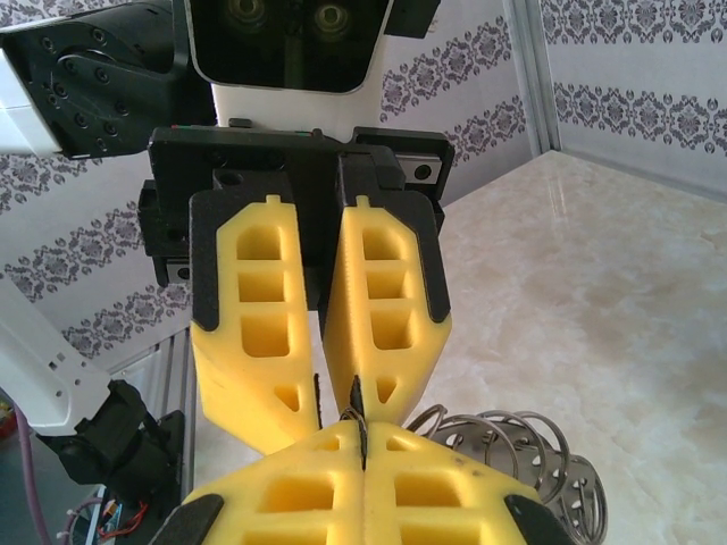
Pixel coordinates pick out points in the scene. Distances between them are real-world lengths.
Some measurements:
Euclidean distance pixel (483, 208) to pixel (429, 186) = 60.1 cm
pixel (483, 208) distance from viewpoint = 73.0 cm
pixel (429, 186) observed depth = 16.0 cm
